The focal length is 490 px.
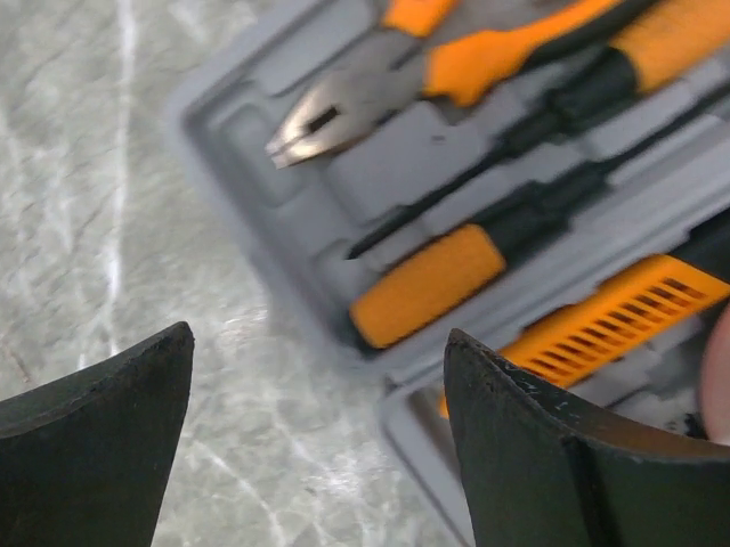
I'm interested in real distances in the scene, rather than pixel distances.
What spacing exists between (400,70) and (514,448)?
0.121 m

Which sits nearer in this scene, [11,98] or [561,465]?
[561,465]

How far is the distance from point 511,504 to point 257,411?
0.456 ft

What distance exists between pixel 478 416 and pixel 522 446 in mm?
25

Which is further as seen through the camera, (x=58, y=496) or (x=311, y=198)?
(x=311, y=198)

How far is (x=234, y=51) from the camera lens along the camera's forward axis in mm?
158

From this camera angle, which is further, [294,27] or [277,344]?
[277,344]

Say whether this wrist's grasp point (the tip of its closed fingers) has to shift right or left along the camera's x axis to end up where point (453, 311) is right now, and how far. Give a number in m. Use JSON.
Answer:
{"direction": "right", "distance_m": 0.044}

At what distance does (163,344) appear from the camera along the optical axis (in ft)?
0.388

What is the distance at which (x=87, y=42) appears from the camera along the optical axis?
0.181m

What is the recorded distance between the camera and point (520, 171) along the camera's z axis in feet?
0.555

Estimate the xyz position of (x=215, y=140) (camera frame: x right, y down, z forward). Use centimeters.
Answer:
(-5.6, -5.0, 18.1)

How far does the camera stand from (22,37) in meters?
0.182

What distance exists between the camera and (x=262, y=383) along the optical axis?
206 millimetres

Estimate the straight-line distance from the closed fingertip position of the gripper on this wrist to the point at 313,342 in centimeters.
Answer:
2.8

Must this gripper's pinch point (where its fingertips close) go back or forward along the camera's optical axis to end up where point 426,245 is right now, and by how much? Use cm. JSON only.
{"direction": "forward", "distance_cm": 2.8}

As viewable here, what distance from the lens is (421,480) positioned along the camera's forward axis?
18.8cm

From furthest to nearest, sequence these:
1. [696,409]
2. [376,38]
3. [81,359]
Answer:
[81,359] > [696,409] > [376,38]

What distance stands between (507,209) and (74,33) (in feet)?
0.568

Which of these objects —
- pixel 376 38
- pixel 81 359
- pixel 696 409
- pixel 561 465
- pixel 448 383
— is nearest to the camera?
pixel 561 465

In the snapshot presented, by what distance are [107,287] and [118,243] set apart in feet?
0.066

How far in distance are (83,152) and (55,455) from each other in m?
0.154

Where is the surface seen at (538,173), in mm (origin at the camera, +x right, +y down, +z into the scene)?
(59, -34, 170)

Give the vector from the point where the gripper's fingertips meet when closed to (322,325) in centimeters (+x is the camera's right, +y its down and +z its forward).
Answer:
(-0.1, 0.0, 2.7)

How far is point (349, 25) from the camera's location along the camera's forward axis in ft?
0.535

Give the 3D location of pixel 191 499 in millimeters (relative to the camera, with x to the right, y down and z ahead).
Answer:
(-80, 104, 219)

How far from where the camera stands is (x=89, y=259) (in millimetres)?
199
